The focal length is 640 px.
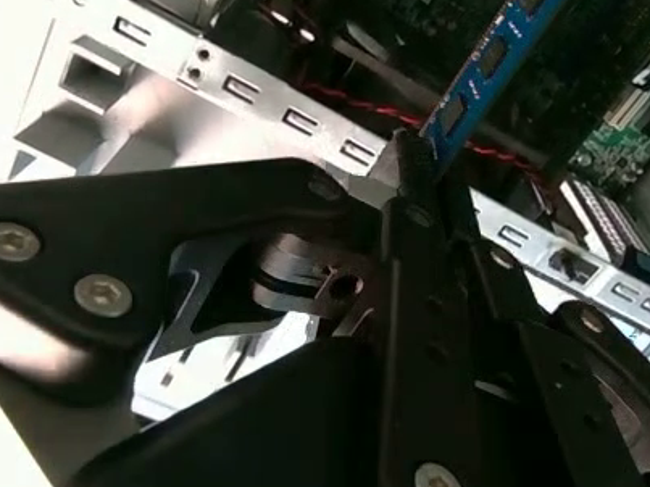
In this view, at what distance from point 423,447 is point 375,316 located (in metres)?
0.029

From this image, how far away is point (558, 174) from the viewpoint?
12.21 inches

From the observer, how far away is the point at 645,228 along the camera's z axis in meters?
0.358

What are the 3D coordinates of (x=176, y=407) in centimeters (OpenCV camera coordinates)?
(-11.9, 13.3, 53.3)

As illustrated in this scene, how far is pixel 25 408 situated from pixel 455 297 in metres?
0.060

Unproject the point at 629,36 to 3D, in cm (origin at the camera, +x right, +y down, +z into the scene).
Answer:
(14.8, -10.1, 29.6)

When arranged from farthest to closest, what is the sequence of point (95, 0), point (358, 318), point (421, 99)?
point (421, 99) → point (95, 0) → point (358, 318)

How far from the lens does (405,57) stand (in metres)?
0.268

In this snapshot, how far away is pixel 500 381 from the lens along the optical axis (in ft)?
0.325

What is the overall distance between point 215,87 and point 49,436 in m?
0.156

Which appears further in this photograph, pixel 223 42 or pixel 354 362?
pixel 223 42

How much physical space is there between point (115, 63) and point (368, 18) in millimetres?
140

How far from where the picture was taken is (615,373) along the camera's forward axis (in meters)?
0.108

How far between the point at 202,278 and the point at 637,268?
222 millimetres

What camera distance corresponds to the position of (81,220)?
8.6 cm

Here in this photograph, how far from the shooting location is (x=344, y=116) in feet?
0.723

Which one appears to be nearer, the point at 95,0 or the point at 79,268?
the point at 79,268

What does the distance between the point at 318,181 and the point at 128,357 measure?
0.055 meters

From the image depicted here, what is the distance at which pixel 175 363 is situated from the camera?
50.6 cm

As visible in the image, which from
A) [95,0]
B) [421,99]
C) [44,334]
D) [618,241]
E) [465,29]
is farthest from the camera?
[465,29]

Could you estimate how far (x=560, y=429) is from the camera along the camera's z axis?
8.0cm

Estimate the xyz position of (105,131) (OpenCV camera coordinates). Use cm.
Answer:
(-13.4, -6.9, 40.2)
